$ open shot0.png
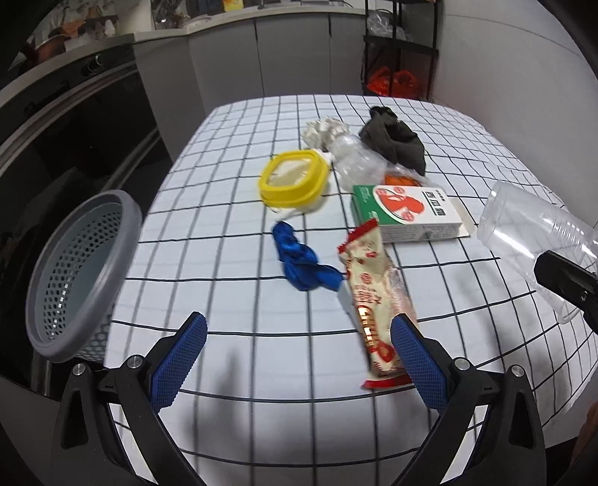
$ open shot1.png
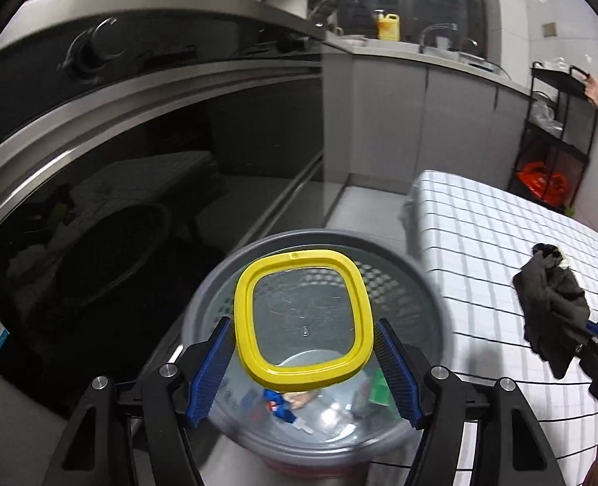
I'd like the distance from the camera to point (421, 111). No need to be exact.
Close to 38 inches.

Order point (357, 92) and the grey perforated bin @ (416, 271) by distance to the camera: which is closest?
The grey perforated bin @ (416, 271) is closer.

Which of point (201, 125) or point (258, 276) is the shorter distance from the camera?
Point (258, 276) is the nearer one.

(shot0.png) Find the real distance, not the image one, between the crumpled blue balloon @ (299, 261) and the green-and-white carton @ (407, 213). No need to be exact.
Around 4 inches.

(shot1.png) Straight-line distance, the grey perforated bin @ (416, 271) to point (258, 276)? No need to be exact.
Around 8 inches.

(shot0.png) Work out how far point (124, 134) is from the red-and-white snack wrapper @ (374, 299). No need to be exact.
About 30 inches.

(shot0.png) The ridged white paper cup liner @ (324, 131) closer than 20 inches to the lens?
Yes.

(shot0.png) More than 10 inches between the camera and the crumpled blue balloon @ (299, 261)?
No.

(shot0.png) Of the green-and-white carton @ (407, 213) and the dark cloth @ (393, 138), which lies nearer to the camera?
The green-and-white carton is closer.

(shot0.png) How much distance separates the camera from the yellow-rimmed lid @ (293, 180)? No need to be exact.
About 9 inches from the camera.

